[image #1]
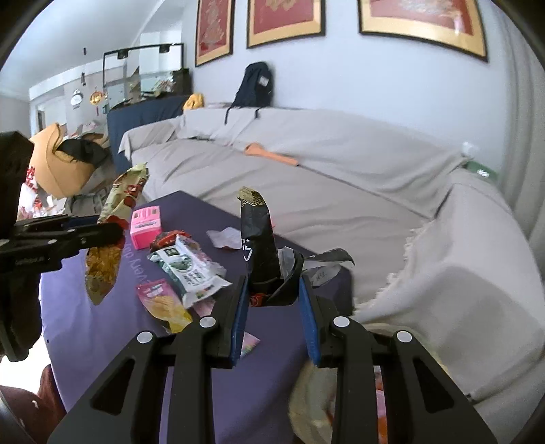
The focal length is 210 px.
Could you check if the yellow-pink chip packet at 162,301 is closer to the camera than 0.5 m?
yes

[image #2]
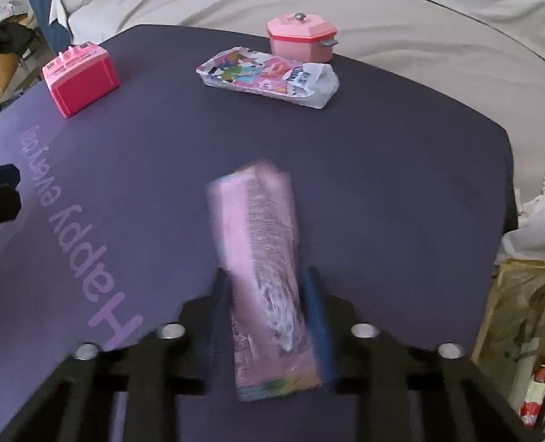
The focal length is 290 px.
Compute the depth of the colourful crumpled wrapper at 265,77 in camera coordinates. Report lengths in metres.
approx. 0.216 m

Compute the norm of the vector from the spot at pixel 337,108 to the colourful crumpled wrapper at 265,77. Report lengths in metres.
approx. 0.065 m

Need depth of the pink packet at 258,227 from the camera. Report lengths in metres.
approx. 0.131 m

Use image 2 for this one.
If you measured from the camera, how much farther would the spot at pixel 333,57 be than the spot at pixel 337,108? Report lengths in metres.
approx. 0.055 m

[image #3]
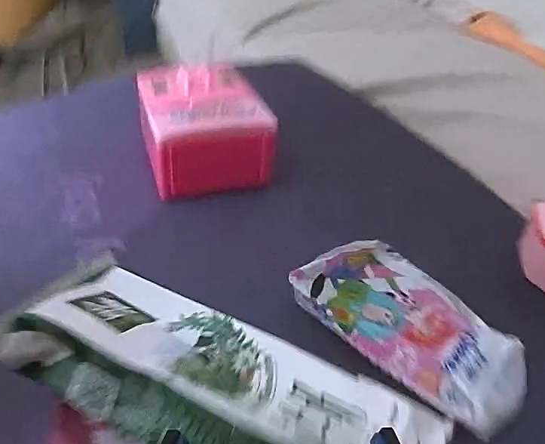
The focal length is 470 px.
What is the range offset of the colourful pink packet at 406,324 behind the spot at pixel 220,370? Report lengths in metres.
approx. 0.050 m

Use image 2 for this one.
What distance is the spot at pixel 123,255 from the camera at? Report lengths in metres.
approx. 0.142 m

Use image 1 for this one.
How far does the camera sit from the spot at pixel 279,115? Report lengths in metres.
approx. 1.047 m

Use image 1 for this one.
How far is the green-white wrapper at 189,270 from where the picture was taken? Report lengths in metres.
approx. 0.332 m

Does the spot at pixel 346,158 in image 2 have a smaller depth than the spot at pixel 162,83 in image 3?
yes

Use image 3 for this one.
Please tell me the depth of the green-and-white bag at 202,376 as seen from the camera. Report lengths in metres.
approx. 0.147 m

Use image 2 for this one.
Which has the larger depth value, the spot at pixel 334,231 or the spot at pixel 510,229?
the spot at pixel 510,229

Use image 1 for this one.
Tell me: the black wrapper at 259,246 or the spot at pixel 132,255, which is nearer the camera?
the black wrapper at 259,246

